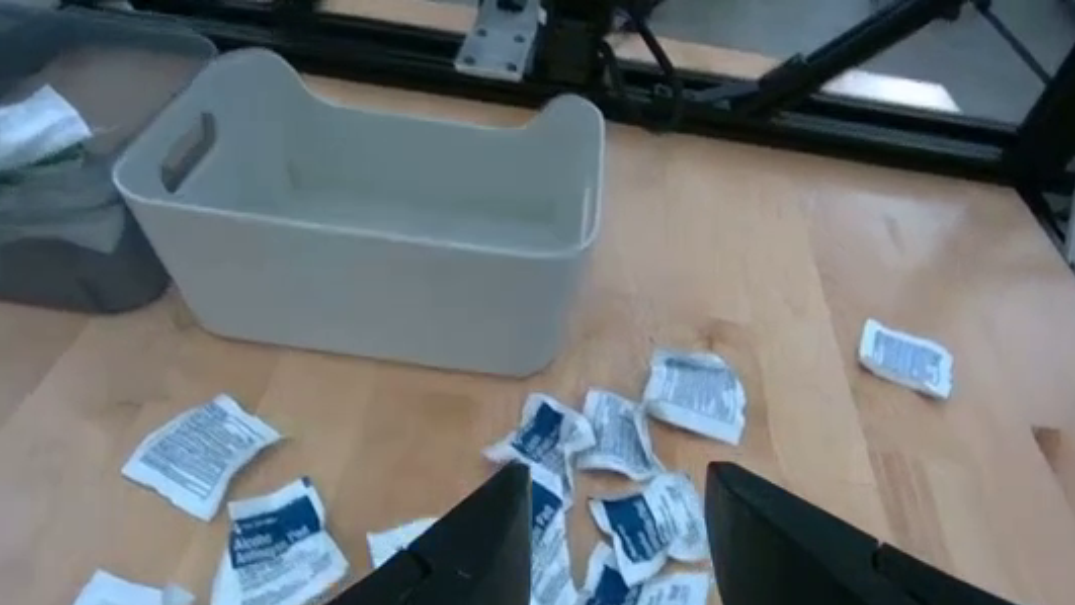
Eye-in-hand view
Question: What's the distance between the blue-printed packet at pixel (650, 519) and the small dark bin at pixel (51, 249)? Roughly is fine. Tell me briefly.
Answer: approx 31 centimetres

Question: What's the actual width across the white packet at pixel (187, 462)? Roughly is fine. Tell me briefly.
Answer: Maybe 5 centimetres.

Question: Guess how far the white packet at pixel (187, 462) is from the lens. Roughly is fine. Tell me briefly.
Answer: 26 centimetres.

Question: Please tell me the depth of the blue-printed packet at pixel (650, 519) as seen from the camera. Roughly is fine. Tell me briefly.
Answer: Approximately 27 centimetres.

